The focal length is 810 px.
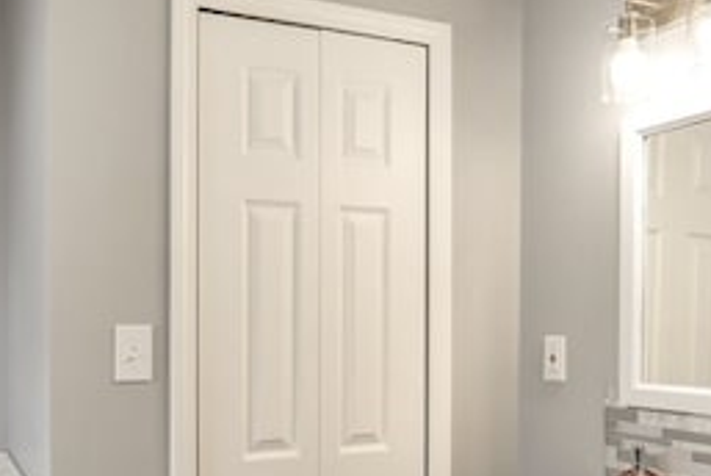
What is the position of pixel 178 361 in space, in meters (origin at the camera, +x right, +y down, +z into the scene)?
(-0.41, 0.29, 1.81)

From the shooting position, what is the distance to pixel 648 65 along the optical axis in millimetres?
1986

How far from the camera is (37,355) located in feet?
6.02

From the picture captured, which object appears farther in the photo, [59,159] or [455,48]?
[455,48]

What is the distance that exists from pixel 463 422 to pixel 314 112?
93 cm

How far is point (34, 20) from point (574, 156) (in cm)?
140

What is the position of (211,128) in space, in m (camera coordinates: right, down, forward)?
(-0.35, -0.25, 1.92)

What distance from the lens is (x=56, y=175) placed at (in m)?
1.74

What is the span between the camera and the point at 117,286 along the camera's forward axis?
178cm

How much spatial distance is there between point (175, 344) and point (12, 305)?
2.60 feet

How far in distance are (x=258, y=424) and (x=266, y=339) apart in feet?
0.69

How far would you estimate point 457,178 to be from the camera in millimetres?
2272

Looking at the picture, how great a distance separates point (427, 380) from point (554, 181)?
24.9 inches

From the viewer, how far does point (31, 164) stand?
1.96 m

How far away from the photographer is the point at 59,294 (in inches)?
67.7

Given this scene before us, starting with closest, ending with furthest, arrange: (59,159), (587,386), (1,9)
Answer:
(59,159) < (587,386) < (1,9)

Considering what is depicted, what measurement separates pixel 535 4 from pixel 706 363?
3.66 ft

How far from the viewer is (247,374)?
192 cm

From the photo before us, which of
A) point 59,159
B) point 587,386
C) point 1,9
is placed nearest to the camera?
point 59,159

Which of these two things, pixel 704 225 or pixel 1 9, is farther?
pixel 1 9

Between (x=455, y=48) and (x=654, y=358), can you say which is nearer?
(x=654, y=358)

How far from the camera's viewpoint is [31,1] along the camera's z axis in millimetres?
2015

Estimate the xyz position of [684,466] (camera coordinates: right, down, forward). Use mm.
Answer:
(712, 507, 1808)
